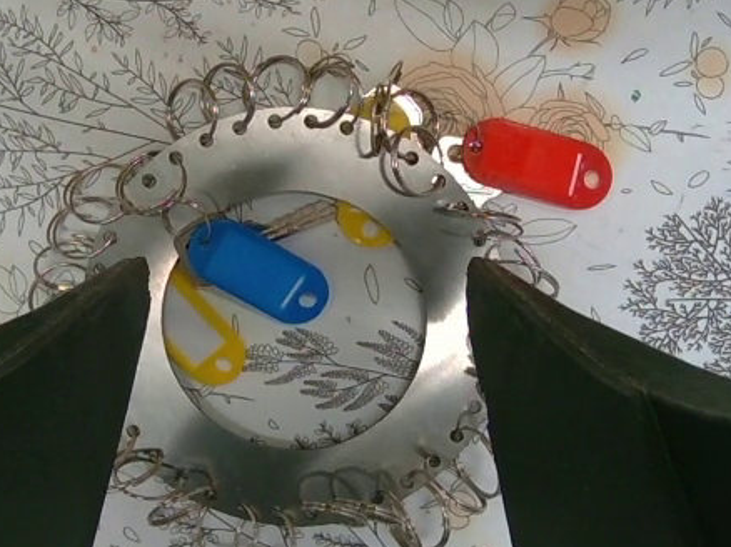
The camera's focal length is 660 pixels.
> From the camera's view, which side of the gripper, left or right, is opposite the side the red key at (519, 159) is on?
Left
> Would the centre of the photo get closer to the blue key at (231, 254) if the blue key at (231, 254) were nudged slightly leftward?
No
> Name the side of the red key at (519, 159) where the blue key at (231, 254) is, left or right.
Left
